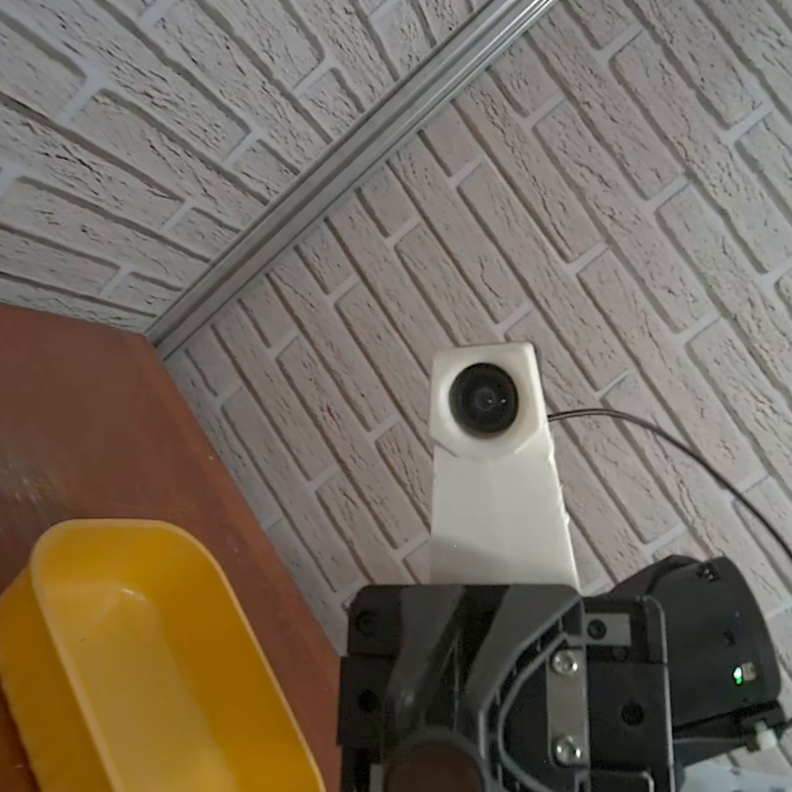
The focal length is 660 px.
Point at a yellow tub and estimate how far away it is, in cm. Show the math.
Location: (164, 740)
Edges: (37, 779), (272, 673)
Apparent span = sqrt((272 - 37)**2 + (779 - 673)**2) = 258 px
Actual span ~ 16.4 cm
Depth = focal length * actual span / apparent span = 660 * 16.4 / 258 = 42.0 cm
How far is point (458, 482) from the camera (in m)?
0.214
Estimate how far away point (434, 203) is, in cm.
72.7
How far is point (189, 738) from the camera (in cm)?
48.1
